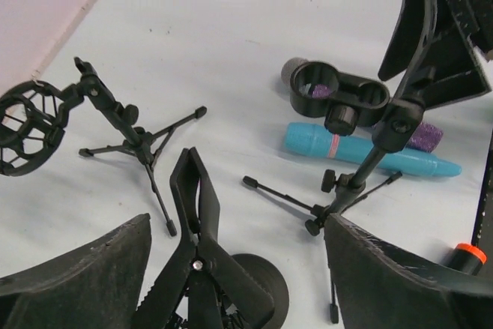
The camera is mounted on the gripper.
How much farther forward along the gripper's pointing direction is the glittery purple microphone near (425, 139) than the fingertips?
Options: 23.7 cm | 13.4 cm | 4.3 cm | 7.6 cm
23.7 cm
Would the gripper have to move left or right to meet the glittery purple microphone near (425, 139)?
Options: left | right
right
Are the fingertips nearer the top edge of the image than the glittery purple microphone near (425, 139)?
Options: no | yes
no
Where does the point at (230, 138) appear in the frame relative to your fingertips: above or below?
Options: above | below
above
